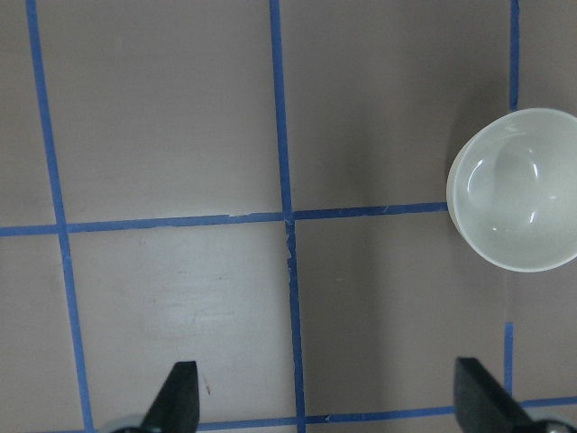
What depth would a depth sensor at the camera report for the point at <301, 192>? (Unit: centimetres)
44
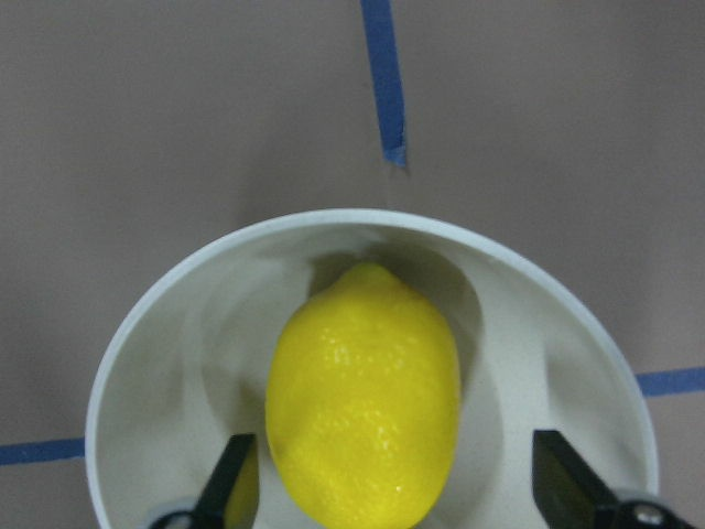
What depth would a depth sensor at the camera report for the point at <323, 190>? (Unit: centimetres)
19
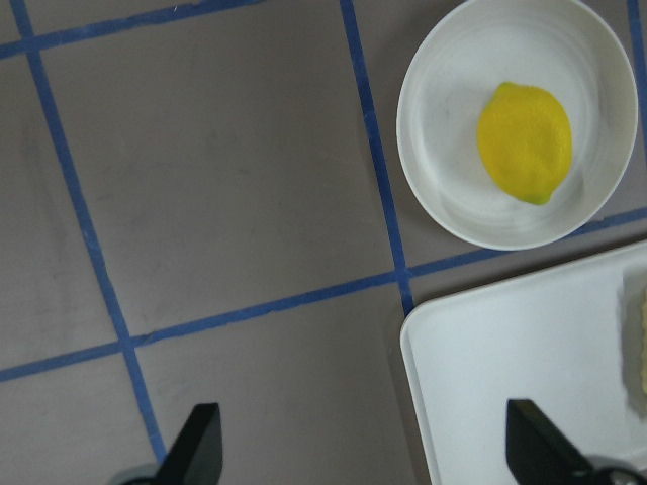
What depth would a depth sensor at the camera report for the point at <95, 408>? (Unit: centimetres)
40
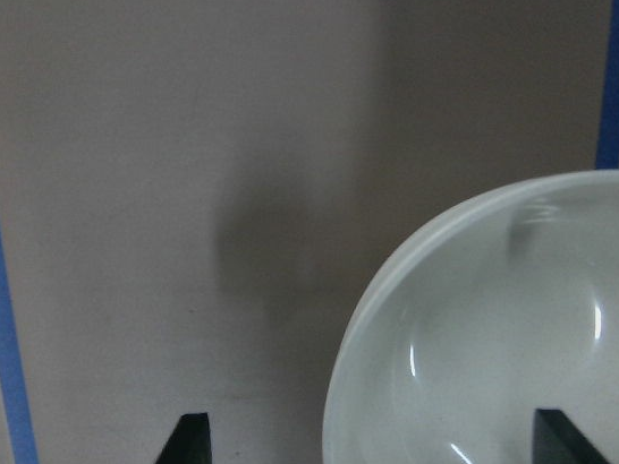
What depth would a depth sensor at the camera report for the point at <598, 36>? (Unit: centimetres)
19
